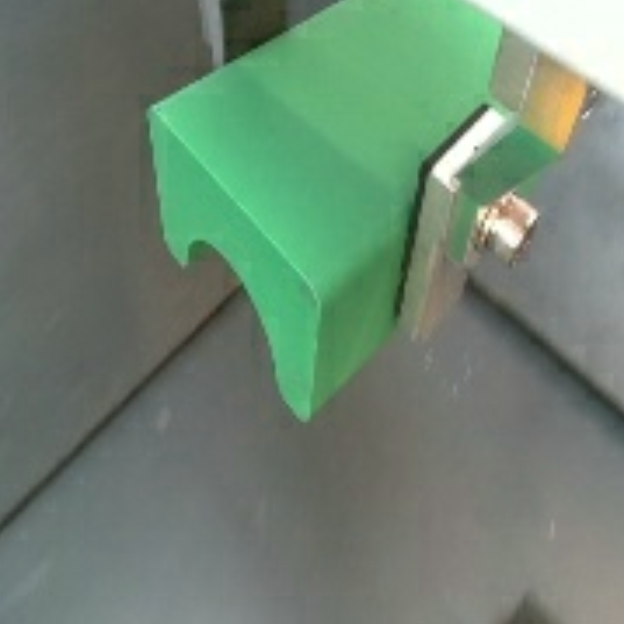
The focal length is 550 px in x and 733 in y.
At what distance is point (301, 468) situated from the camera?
303 millimetres

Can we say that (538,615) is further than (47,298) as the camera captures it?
No

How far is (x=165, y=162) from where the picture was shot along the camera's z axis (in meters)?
0.14

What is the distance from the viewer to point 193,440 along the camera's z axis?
0.31m

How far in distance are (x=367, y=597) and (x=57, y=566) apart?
6.26 inches

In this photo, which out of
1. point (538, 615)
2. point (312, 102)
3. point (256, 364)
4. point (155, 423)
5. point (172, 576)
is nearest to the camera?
point (312, 102)

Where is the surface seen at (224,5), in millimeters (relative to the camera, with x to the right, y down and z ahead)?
(-23, -59, 140)

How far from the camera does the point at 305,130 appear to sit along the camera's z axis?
0.13m

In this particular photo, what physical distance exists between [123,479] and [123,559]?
0.03 m

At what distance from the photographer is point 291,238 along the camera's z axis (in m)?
0.11

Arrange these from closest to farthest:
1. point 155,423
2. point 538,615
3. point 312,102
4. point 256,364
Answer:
1. point 312,102
2. point 538,615
3. point 155,423
4. point 256,364

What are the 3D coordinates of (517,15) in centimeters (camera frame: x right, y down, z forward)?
(2.7, -3.0, 7.3)

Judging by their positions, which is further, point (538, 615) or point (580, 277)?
point (580, 277)

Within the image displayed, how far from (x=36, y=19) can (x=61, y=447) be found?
0.17 m

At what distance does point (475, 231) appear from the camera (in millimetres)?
114

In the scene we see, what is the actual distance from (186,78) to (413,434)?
20.3 cm

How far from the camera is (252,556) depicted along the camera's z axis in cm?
28.1

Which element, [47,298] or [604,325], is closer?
[47,298]

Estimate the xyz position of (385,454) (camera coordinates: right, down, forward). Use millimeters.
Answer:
(41, 61, 309)

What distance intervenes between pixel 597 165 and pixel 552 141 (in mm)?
254

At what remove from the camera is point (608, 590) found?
0.930ft

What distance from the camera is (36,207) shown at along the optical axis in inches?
10.80

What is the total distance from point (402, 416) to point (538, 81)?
0.767 feet
